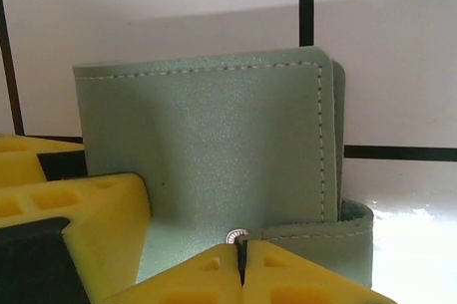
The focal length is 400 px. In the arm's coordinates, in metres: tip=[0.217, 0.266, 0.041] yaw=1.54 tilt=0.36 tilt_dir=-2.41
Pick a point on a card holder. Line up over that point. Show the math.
Card holder: pixel (230, 137)
Going straight down, the gripper lands at: (256, 234)
Error right in the image ≈ -0.007 m
Error up in the image ≈ 0.028 m
Image right, in the arm's axes = (cos(yaw), sin(yaw)) = (cos(1.54), sin(1.54)) = (0.031, 1.000)
Image up, in the arm's axes = (-sin(yaw), cos(yaw)) = (-1.000, 0.031)
Move = error right × image right + error up × image up = -0.007 × (0.031, 1.000) + 0.028 × (-1.000, 0.031) = (-0.028, -0.006) m
Target = tip + move = (0.217, 0.266) + (-0.028, -0.006) = (0.189, 0.260) m
Distance to move = √((-0.028)² + (-0.006)²) = 0.029 m
Lined up already (within 0.02 m)? 0.029 ≥ 0.02, so no
